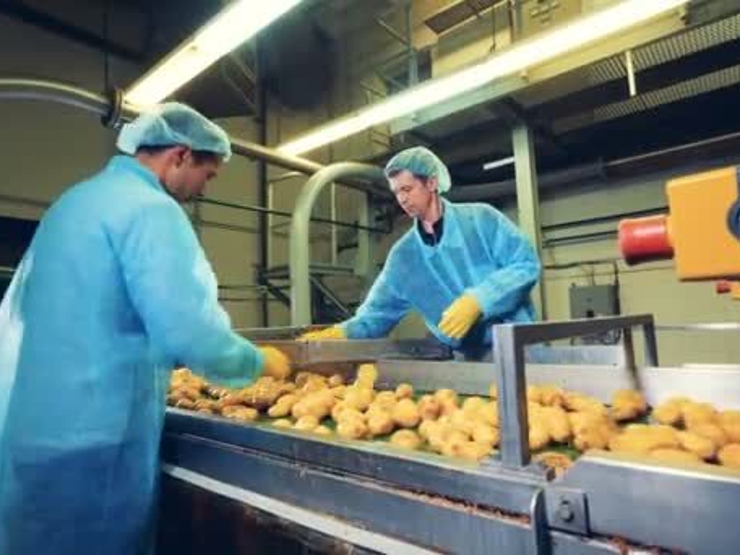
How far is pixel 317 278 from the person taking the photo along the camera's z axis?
5.22 metres

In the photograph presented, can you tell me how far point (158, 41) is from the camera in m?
4.69

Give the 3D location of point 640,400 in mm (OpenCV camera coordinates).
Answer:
(615, 278, 981)

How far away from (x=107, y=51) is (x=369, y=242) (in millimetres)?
3144

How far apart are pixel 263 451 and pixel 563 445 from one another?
2.03 feet

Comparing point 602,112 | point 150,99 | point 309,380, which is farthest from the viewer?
point 602,112

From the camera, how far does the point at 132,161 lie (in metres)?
1.34

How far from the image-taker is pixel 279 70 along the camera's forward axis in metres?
6.03

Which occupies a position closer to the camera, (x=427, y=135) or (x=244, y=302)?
(x=427, y=135)

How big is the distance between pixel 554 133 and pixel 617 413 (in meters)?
3.35

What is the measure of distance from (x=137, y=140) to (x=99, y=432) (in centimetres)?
83

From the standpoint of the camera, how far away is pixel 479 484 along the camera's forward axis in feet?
2.03

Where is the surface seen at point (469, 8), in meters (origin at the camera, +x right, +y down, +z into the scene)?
(0.75, -2.00, 3.29)

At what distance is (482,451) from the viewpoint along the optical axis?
77 cm

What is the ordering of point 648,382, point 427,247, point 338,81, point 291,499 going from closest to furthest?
point 291,499, point 648,382, point 427,247, point 338,81

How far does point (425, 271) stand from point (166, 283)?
1387 millimetres

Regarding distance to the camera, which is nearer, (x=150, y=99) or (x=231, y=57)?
(x=150, y=99)

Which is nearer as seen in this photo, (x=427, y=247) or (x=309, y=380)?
(x=309, y=380)

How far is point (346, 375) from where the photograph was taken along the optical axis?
1767 mm

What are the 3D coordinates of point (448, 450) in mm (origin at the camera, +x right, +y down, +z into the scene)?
(145, 315, 811)

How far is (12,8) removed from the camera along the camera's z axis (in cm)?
394

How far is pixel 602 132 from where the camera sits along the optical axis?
3.69 metres

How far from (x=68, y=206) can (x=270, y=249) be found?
430 cm
